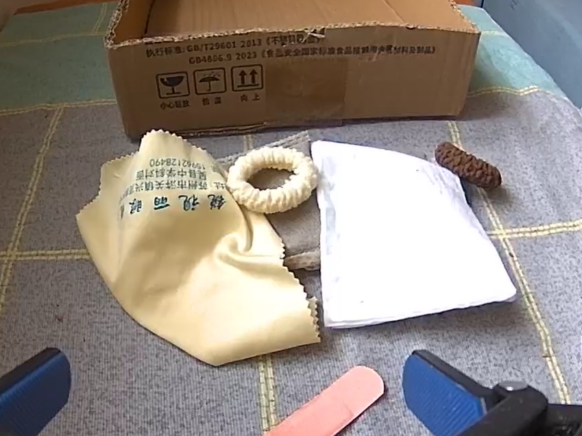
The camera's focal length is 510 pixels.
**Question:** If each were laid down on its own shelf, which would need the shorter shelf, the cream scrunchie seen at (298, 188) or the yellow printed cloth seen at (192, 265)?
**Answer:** the cream scrunchie

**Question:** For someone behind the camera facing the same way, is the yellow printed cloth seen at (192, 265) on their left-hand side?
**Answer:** yes

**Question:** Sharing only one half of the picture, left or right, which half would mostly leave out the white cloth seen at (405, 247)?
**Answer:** left

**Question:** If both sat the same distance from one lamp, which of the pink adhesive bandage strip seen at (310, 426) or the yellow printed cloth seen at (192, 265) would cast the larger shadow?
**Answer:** the yellow printed cloth

